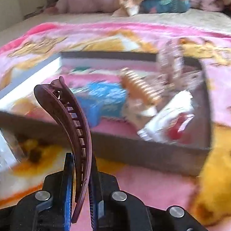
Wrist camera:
What's the camera's distance to the blue packet @ (106, 98)?
Answer:
28.2 cm
What's the camera's distance to the grey shallow box @ (142, 147)?
Answer:
16.6 cm
What's the camera's distance to the orange comb clip @ (139, 86)?
Answer:
21.3 cm
